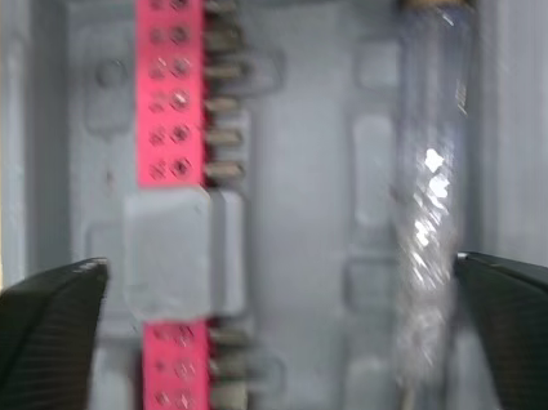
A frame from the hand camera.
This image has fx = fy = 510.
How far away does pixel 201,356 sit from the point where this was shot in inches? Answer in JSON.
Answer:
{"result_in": 4.7}
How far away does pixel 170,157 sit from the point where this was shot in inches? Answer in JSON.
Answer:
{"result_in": 4.6}
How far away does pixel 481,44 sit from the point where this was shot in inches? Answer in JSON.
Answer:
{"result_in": 4.4}
